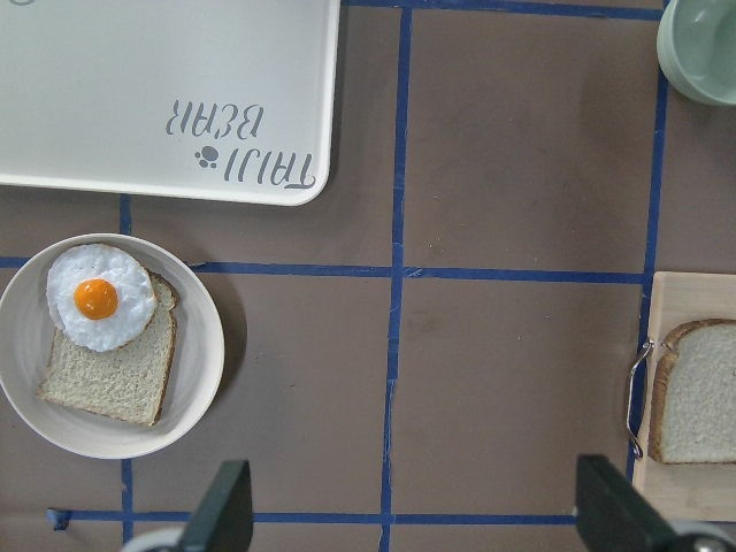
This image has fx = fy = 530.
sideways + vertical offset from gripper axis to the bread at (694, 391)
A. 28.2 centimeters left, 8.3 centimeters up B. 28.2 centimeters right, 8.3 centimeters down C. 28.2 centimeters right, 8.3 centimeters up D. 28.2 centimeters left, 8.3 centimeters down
B.
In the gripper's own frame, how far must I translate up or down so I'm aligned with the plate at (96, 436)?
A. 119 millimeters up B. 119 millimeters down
B.
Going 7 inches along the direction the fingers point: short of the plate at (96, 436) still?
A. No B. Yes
B.
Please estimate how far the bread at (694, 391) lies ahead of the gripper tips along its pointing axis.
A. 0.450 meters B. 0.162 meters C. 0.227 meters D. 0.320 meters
D.
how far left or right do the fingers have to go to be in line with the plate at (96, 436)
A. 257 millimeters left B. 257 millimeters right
A.
